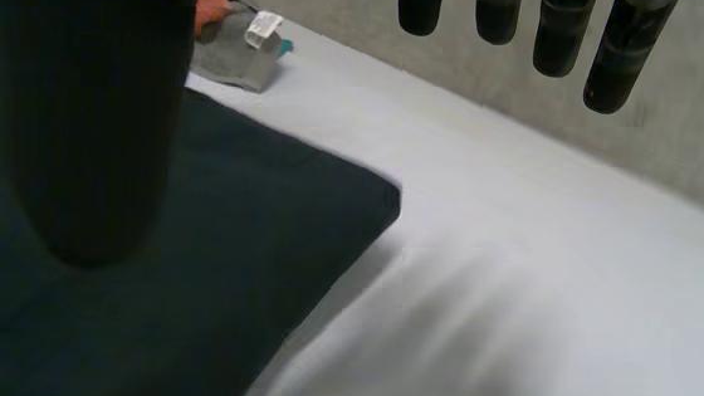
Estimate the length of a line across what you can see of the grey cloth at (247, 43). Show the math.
Real size ~ 7.8 cm
Endpoints: (203, 27), (277, 55)
Apparent size = sqrt((277 - 203)**2 + (55 - 27)**2) = 79 px
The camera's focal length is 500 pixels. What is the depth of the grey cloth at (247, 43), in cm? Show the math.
Depth = focal length * real size / apparent size = 500 * 7.8 / 79 = 49.4 cm
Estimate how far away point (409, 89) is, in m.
0.671
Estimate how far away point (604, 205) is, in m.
0.495
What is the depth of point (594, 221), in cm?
44.8
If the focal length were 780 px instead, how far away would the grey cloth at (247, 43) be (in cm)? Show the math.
Depth = focal length * real size / apparent size = 780 * 7.8 / 79 = 77.0 cm
